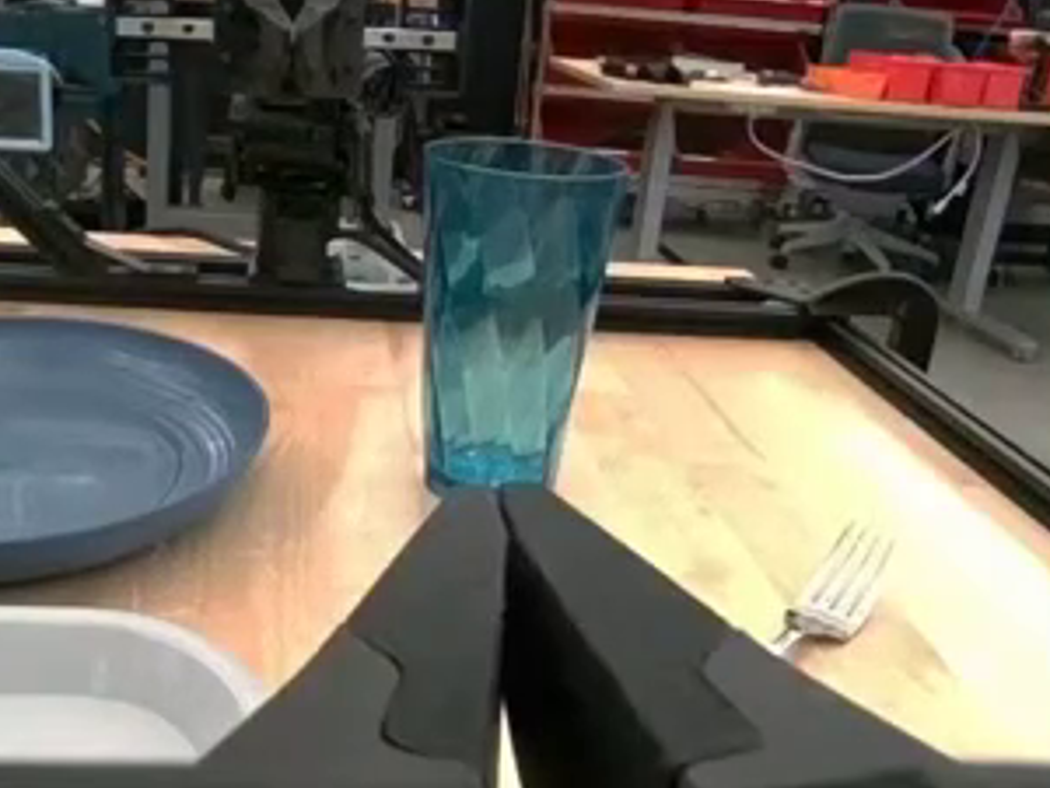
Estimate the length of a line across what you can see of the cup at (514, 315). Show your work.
Real size ≈ 7.2 cm
Edges: (424, 313), (592, 318)
Apparent size = sqrt((592 - 424)^2 + (318 - 313)^2) = 168 px
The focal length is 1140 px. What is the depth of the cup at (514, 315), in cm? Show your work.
Depth = focal length * real size / apparent size = 1140 * 7.2 / 168 = 48.9 cm
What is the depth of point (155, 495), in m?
0.485
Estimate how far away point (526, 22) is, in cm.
361.8
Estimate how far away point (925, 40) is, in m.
3.411
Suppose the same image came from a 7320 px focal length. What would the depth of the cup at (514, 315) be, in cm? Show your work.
Depth = focal length * real size / apparent size = 7320 * 7.2 / 168 = 313.7 cm
